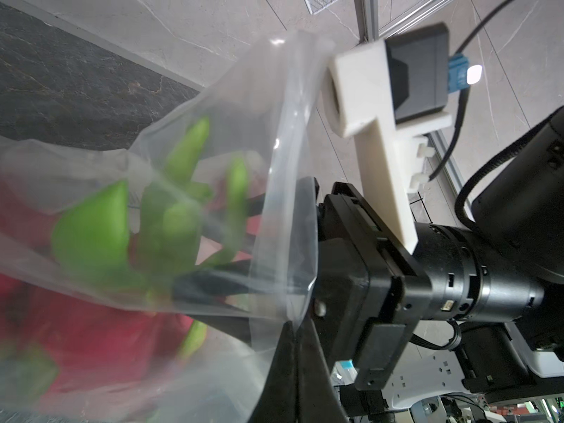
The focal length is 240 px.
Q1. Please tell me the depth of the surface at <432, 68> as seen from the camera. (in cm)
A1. 8.4 cm

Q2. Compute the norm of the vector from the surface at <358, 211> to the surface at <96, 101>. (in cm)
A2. 37.9 cm

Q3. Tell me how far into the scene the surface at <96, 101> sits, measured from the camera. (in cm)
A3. 33.0 cm

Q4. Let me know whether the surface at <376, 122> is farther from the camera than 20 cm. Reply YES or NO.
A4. NO

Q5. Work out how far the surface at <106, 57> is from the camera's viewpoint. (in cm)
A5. 36.9 cm

